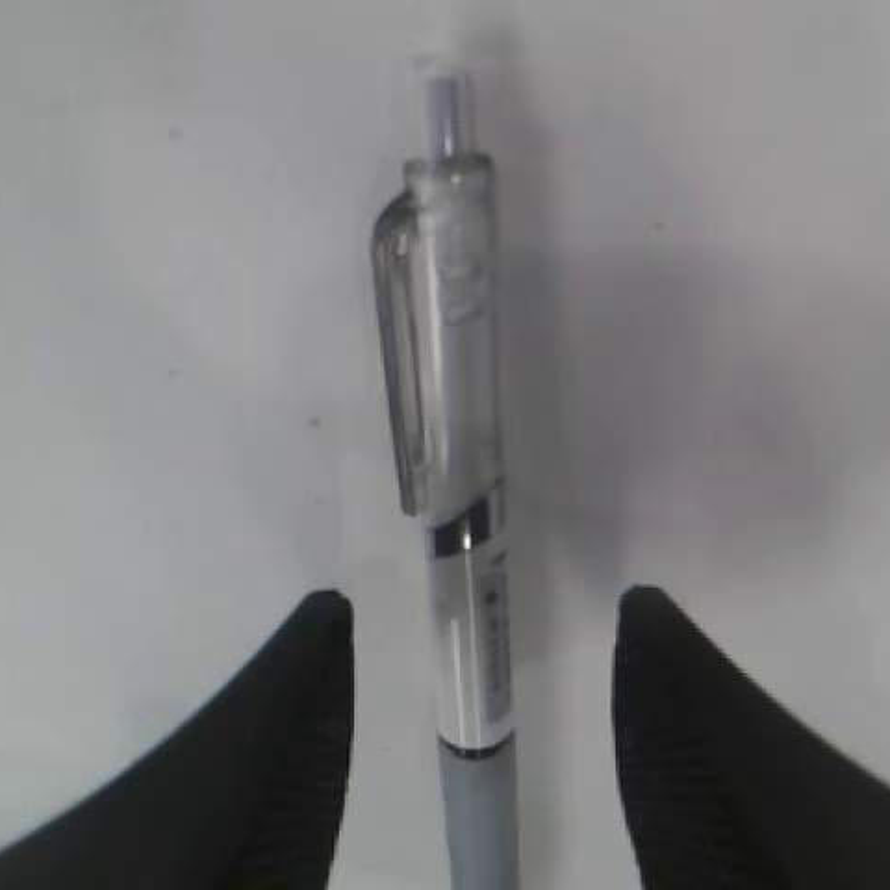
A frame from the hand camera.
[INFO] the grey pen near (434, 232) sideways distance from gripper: left by 0.6cm
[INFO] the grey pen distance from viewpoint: 11.3cm
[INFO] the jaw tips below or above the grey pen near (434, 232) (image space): below
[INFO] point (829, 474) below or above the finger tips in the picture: above
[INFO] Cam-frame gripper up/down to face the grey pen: up
